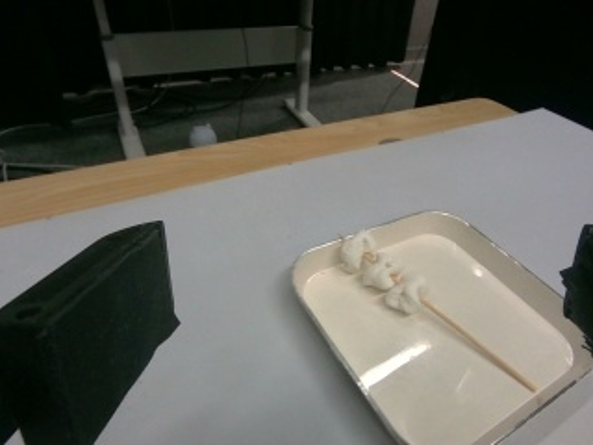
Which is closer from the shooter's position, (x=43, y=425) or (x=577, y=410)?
(x=43, y=425)

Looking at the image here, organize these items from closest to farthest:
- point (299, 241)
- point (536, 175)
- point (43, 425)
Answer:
1. point (43, 425)
2. point (299, 241)
3. point (536, 175)

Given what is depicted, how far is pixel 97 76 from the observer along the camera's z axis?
65.26 inches

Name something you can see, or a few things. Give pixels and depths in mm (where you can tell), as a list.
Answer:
- skewer (473, 340): 235 mm
- tray (330, 334)

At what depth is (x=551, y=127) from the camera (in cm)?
48.8

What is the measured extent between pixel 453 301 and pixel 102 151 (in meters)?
1.61

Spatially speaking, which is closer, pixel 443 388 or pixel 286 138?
pixel 443 388

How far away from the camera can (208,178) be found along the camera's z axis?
0.40 m

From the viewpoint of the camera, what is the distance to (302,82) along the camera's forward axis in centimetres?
176.1

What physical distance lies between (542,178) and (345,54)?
6.955 feet

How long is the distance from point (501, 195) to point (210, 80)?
6.494 feet

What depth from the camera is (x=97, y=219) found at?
31.2 cm

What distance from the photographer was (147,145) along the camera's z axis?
1.63 meters

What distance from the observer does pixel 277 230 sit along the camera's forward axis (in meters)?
0.31

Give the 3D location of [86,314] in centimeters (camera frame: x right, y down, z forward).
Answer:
(-3.3, 1.4, 6.6)

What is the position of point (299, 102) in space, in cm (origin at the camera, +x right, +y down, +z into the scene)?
(1.6, -53.7, 181.4)

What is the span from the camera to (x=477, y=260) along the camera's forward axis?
0.29m

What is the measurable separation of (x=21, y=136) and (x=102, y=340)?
6.238 feet
